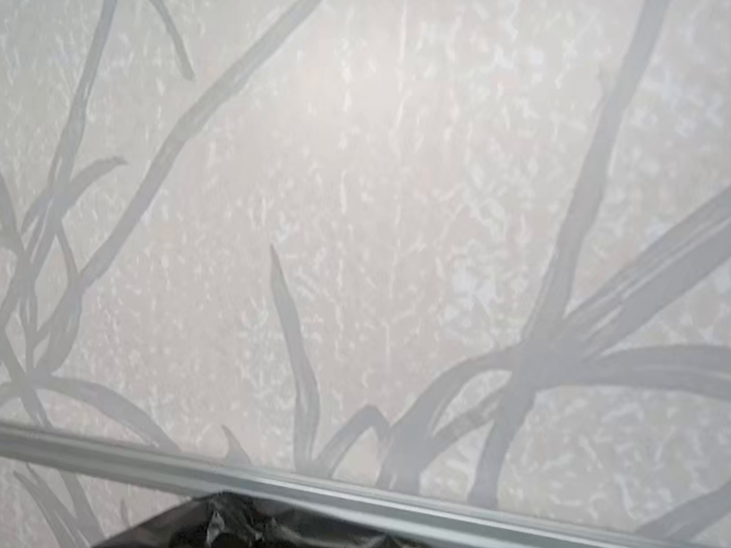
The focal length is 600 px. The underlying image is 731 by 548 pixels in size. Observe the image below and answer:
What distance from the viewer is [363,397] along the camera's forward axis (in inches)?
21.02

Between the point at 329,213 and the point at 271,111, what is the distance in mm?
97

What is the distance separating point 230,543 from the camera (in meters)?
0.46

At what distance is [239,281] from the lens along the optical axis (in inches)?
22.06

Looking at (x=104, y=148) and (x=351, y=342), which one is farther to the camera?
(x=104, y=148)

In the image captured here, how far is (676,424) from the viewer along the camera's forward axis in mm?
474

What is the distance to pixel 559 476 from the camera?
49.5 centimetres

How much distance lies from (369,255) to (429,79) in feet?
0.44

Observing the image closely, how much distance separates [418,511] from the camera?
494 mm

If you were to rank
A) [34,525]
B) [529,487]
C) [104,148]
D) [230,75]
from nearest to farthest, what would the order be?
[529,487], [230,75], [104,148], [34,525]

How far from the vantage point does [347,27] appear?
1.709 feet

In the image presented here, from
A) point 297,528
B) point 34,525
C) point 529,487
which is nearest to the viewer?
point 297,528

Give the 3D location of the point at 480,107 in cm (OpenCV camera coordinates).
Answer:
(8.1, -11.1, 49.9)

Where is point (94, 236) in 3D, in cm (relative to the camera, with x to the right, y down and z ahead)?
(-28.1, -3.5, 59.9)

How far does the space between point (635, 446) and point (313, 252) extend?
29.2cm

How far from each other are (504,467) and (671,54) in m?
0.30

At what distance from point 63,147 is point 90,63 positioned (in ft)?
0.27

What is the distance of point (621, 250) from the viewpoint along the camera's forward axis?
0.48m

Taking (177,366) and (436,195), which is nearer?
(436,195)

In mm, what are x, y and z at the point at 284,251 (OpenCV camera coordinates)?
(-76, -16, 547)

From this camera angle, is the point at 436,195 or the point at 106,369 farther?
the point at 106,369

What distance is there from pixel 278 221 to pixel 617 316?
0.918ft

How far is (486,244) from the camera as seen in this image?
1.650ft
